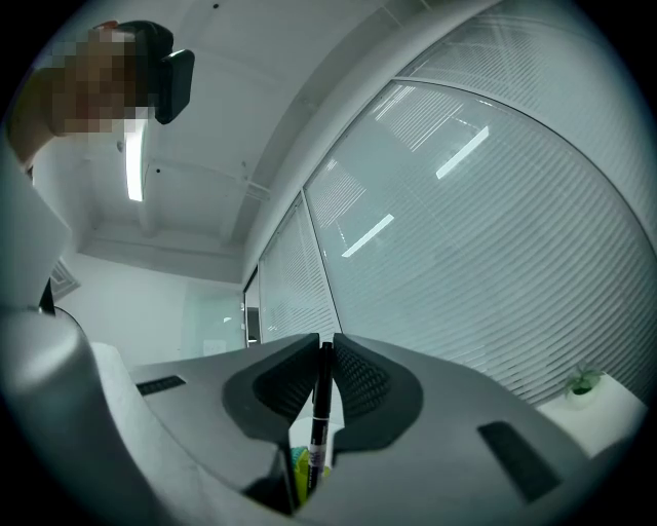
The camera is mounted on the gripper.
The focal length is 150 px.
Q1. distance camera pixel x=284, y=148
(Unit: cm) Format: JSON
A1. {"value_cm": 176.5}

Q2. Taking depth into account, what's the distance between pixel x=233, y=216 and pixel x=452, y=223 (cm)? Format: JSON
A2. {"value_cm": 285.2}

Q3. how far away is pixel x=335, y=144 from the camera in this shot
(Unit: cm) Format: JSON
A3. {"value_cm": 100.4}

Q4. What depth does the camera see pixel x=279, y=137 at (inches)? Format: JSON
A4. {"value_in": 63.9}

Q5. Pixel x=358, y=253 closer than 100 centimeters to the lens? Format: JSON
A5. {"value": true}

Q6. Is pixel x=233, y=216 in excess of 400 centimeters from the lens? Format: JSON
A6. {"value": false}

